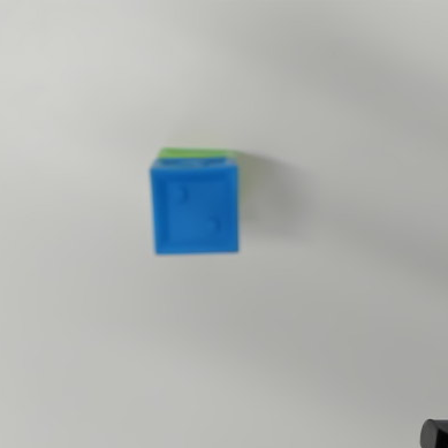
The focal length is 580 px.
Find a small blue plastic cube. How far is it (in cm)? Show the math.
Pixel: (195, 189)
Opposite edges: (153, 203), (237, 203)
Size in pixels = 237 - 153 = 84 px
True size: about 5.2 cm
Distance = focal length * true size / size in pixels = 580 * 5.2 / 84 = 35.9 cm
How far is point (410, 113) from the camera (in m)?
0.442
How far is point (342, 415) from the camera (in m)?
0.511
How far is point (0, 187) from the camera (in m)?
0.459
